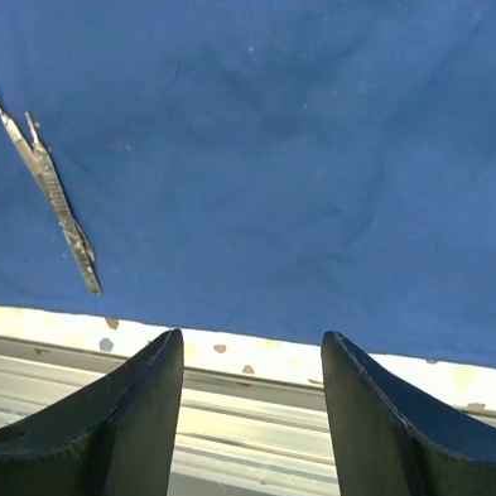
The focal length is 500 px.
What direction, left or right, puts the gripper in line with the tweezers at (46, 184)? left
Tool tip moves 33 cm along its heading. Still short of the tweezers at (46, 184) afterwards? no
